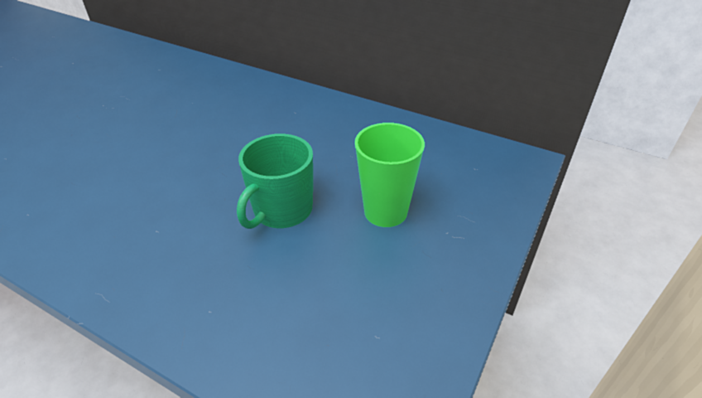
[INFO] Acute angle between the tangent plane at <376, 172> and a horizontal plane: 84 deg
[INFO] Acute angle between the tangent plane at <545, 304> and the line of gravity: 90 deg
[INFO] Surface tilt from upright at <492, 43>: 0 deg
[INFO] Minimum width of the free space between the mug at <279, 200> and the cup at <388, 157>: 5.4 cm
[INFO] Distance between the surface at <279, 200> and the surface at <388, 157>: 14.7 cm
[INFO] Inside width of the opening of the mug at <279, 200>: 7.9 cm
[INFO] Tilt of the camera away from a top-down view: 47 deg
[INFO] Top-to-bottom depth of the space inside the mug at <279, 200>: 8.2 cm
